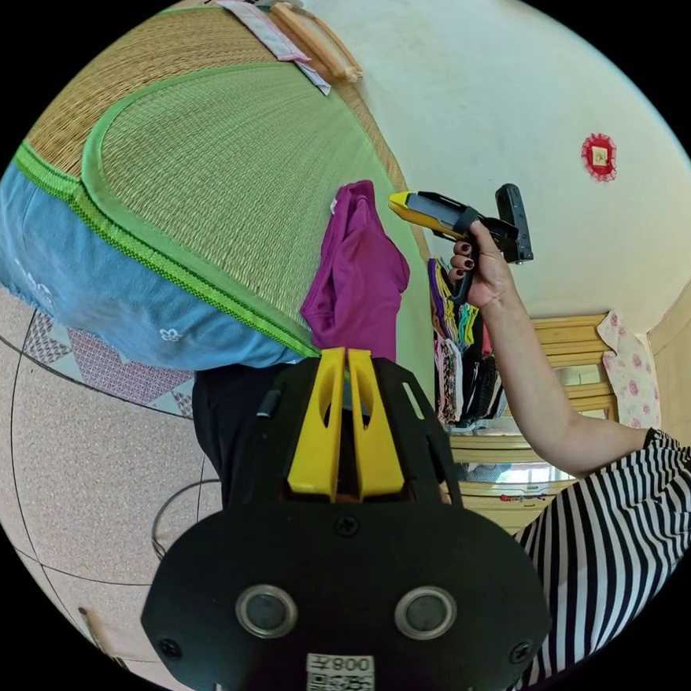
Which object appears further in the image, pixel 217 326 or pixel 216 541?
pixel 217 326

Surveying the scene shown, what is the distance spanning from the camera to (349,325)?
0.317 meters

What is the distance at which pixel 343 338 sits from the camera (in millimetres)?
302

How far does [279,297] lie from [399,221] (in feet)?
2.424

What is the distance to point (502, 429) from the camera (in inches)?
60.84

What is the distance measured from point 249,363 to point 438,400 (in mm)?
1064

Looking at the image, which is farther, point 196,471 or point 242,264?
point 196,471

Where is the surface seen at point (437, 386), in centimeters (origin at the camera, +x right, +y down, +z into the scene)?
(49.1, 21.6, 111.2)

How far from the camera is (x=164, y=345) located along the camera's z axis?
193 millimetres

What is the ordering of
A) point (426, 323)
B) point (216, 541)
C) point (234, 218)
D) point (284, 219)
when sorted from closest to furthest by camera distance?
point (216, 541) < point (234, 218) < point (284, 219) < point (426, 323)

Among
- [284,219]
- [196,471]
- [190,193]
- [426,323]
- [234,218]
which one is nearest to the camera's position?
[190,193]

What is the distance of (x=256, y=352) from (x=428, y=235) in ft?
4.660

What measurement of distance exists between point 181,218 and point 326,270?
18.3cm

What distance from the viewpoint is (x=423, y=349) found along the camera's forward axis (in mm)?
876

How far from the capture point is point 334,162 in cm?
38.7

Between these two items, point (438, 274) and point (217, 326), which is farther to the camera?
point (438, 274)

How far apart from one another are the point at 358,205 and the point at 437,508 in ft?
1.390

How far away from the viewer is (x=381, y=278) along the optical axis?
1.503 feet

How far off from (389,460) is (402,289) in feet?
1.827

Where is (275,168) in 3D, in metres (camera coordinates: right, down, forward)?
(-0.094, -0.240, 0.237)

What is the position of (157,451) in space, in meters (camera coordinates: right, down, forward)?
(-0.606, 0.328, 0.504)

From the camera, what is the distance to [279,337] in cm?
22.4

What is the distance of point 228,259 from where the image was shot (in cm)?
17.8
